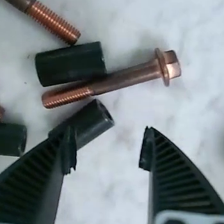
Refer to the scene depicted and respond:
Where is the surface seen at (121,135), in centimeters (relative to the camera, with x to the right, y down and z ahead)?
(0.5, 1.3, 16.1)

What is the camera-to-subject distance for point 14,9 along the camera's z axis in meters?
0.138

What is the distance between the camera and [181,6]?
0.135 metres

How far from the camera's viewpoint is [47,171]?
0.345ft

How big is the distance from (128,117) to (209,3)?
69 millimetres

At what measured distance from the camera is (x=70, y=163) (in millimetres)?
122

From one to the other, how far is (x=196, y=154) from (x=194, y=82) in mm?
42

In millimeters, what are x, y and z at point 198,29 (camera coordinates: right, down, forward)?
(42, -40, 139)

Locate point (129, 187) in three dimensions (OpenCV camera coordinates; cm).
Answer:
(1.0, 4.5, 17.4)

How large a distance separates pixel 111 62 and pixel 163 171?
6.7 cm

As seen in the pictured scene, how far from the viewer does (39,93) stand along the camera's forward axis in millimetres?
153

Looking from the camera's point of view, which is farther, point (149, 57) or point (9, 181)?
point (149, 57)

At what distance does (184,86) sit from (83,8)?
64 millimetres

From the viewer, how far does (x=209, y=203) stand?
0.085 metres

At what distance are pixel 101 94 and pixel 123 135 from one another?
27mm

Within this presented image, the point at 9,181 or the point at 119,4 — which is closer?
the point at 9,181

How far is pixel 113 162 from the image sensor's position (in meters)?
0.168

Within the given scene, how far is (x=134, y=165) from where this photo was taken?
16.8 cm

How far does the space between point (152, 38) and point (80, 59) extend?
3.8 centimetres

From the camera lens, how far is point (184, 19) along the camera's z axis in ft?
0.450

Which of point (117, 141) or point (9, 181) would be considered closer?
point (9, 181)
